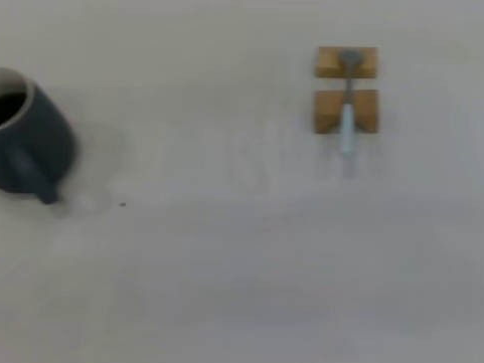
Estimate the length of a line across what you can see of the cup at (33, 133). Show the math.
Real span: about 9.4 cm
Edges: (33, 81), (33, 195)
Span in the image = 195 - 81 = 114 px
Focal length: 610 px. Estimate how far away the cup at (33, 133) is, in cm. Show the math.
Depth = focal length * real span / span in the image = 610 * 9.4 / 114 = 50.3 cm
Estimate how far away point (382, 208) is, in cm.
54.4
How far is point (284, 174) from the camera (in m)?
0.57
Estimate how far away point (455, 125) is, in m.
0.58
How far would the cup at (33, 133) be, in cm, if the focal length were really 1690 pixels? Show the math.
Depth = focal length * real span / span in the image = 1690 * 9.4 / 114 = 139.4 cm
